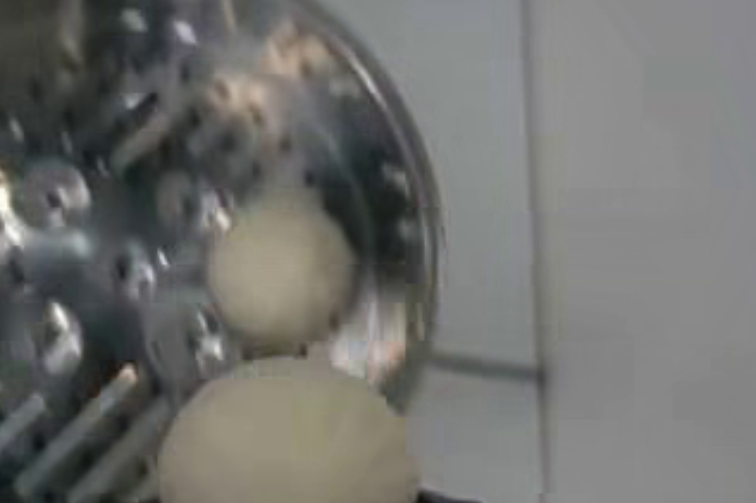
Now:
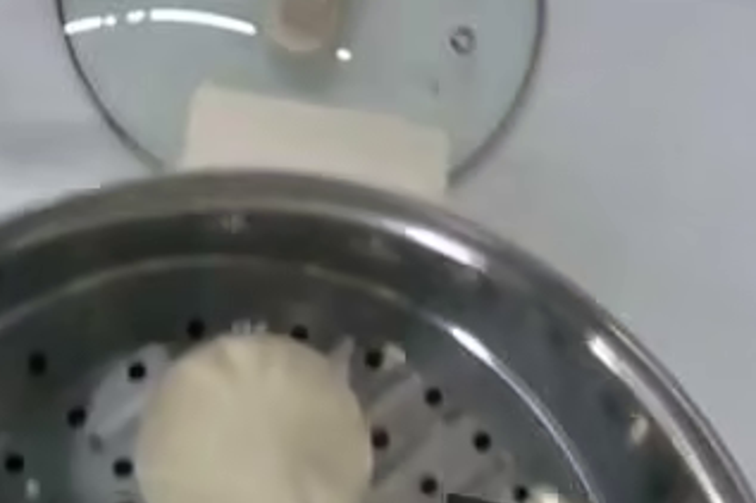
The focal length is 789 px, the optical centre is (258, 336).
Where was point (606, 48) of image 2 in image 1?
out of view
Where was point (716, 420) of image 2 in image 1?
[449, 168]
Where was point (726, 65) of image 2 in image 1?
out of view
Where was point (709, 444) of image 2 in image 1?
[361, 47]
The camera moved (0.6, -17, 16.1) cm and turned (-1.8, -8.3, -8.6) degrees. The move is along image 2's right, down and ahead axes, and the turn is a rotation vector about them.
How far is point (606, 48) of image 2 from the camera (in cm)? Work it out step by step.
In image 1: out of view, so can't triangulate
Depth ≈ 46.0 cm
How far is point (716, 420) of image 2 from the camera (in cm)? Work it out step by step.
In image 1: (449, 168)
Lens distortion: small
With the camera's turn undone = (449, 168) rotated by (1.8, 8.3, 8.6) degrees = (604, 174)
Shift in y = 174 − 420 = -246 px
Pixels from centre = 174 − 336 = -162 px
Depth = (focal length × move down − pixels from centre × move ahead) ÷ shift = (789 × (-17) − (-162) × 16.1) ÷ (-246) = (-13413 − (-2608.2)) ÷ (-246) = -10804.8 ÷ (-246) = 43.9 cm
